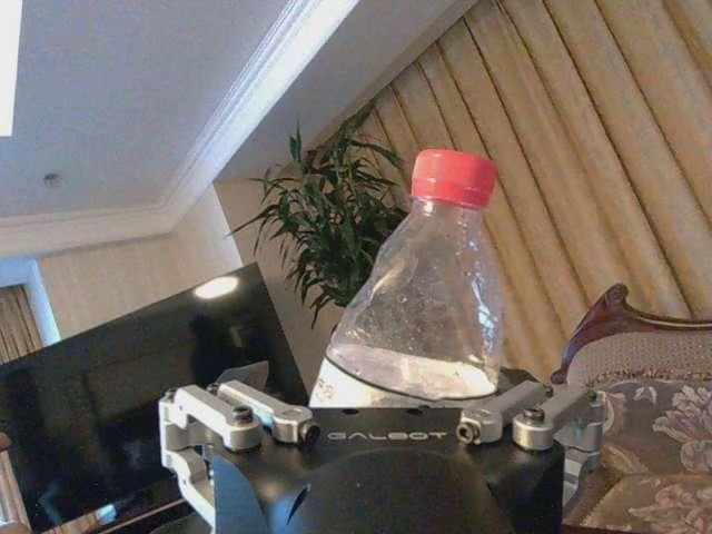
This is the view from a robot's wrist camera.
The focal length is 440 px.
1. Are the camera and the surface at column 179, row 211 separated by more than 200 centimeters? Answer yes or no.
yes
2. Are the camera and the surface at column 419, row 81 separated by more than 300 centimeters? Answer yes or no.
no
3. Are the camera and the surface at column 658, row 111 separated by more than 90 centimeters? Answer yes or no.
yes
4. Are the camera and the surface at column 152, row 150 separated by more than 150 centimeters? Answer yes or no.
yes
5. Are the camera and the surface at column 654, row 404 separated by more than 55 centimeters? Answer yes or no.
yes
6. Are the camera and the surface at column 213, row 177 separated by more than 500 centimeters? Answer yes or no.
no
